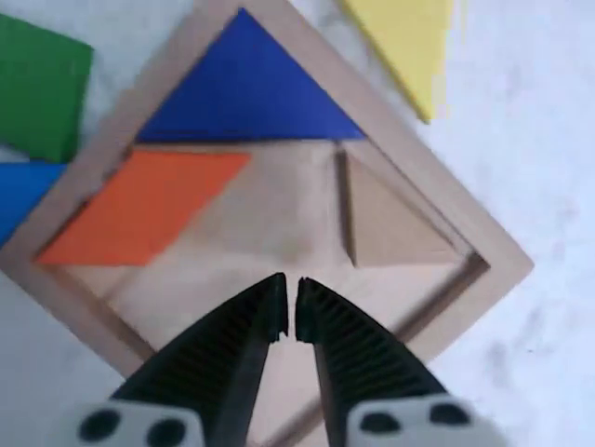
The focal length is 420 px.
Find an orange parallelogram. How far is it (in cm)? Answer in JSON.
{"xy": [143, 205], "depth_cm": 13.0}
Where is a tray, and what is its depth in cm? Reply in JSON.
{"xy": [435, 185], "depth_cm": 12.6}
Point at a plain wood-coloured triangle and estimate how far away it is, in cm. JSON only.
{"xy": [390, 224], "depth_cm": 13.1}
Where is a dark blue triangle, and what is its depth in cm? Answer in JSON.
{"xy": [246, 92], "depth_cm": 12.1}
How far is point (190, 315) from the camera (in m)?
0.147
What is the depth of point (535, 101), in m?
0.129
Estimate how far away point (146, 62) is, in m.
0.131
